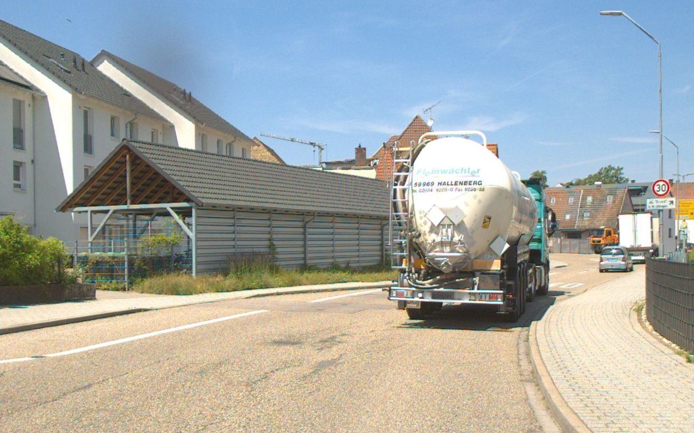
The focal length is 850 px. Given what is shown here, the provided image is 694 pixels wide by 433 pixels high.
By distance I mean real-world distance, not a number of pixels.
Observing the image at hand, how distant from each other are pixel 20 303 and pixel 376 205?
2495 cm

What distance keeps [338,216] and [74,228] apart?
499 inches

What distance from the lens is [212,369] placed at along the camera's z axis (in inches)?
430

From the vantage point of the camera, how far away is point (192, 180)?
2958 cm

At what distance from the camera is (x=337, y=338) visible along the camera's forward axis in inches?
591

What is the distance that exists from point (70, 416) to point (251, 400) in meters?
1.83

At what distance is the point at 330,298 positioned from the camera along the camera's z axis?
85.3 feet

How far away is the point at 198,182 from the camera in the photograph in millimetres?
29377

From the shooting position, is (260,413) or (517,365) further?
(517,365)

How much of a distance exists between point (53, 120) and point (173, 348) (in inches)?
1183

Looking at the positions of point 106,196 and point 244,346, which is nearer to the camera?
point 244,346

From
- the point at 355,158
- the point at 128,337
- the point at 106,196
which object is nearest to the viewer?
the point at 128,337

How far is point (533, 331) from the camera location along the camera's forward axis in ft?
50.9

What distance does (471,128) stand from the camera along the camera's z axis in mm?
17434

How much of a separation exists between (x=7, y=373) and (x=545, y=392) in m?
6.42

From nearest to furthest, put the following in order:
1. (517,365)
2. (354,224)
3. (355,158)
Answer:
(517,365) < (354,224) < (355,158)

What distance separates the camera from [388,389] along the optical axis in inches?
378

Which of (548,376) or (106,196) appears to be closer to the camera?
(548,376)

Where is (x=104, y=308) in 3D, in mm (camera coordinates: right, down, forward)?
(-5562, 2015, 19407)

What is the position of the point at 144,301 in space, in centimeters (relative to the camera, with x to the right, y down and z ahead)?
(-538, 213, 2246)

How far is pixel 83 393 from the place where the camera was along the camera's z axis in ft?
29.3

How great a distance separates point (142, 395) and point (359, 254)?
31164 millimetres

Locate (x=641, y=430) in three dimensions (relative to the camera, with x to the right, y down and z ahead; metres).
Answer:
(2.38, 1.65, 6.93)
